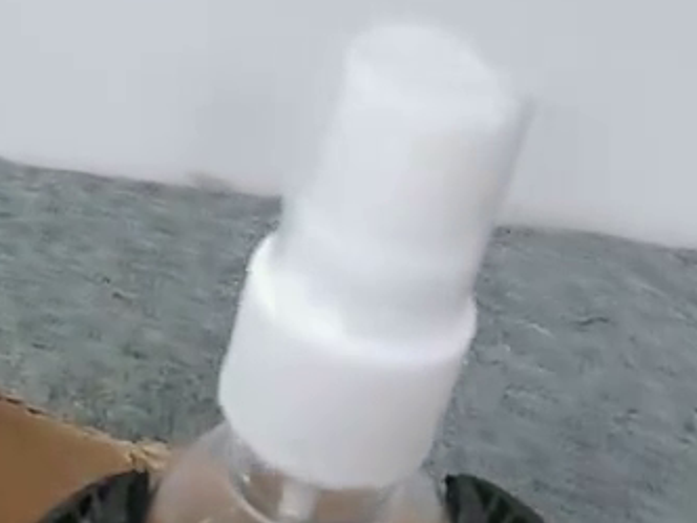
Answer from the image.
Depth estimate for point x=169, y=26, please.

The camera is 31.3 centimetres from point x=169, y=26.

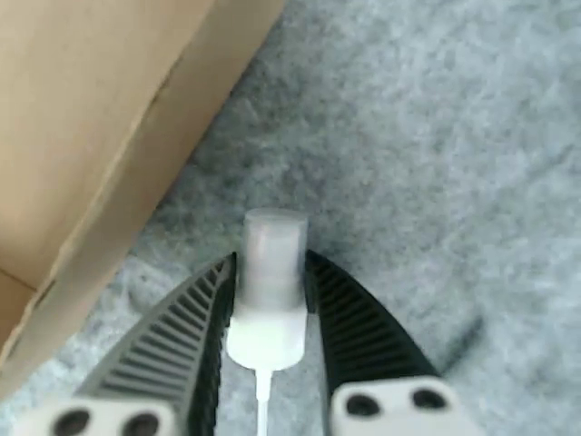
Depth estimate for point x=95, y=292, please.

The camera is 13.6 centimetres from point x=95, y=292.

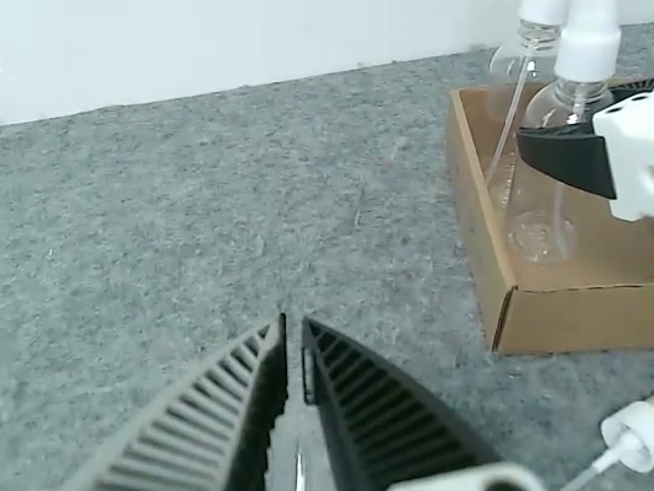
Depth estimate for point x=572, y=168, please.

The camera is 21.9 centimetres from point x=572, y=168.

